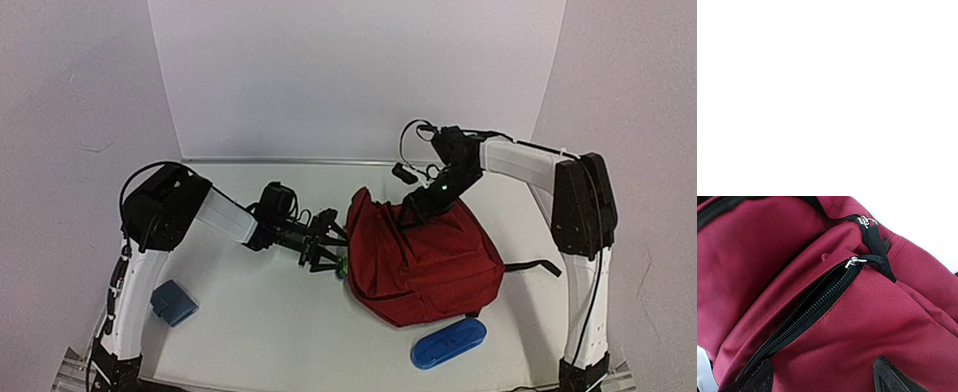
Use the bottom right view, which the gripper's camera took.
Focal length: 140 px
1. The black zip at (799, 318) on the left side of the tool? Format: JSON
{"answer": true}
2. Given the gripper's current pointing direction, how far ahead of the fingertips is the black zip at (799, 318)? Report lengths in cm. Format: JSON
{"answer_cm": 1.1}
